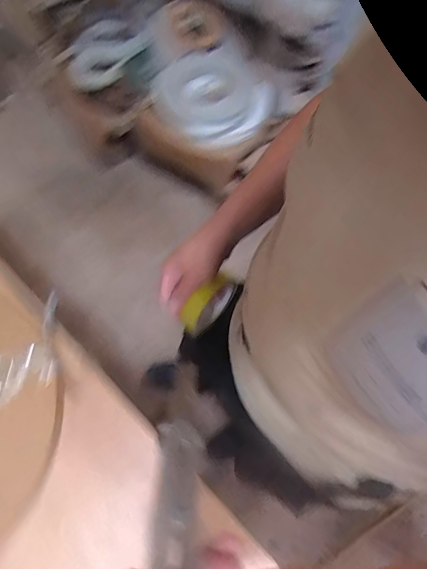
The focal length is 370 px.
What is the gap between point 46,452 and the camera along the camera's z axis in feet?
1.174

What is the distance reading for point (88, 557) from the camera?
1.128 ft

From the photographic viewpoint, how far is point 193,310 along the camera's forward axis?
498mm

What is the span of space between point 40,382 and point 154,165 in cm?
133.4

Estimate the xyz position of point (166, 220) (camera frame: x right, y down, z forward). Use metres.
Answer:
(-0.198, -0.267, 1.568)

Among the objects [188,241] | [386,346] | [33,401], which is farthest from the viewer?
[188,241]

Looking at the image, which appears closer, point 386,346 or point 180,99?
point 386,346

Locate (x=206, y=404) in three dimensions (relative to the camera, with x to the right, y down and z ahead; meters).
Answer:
(-0.021, 0.357, 1.108)

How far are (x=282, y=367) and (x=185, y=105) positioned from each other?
4.257ft

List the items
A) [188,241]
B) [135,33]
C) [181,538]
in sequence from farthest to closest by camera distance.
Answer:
[135,33]
[188,241]
[181,538]

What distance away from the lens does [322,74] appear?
58.82 inches

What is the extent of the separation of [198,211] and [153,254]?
262 mm

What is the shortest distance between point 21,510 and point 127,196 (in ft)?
4.474

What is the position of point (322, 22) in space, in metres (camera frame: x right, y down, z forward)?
(0.373, -0.895, 1.277)

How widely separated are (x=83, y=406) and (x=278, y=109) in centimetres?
140.4

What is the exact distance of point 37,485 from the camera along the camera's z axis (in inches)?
13.72

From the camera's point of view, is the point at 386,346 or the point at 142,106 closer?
the point at 386,346

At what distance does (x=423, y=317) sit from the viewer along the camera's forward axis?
0.184m

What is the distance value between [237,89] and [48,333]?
1.300 m

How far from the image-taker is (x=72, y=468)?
36.5 centimetres

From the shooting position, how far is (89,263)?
1451 mm

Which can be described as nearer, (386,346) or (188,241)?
(386,346)

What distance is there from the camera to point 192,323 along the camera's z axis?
510mm
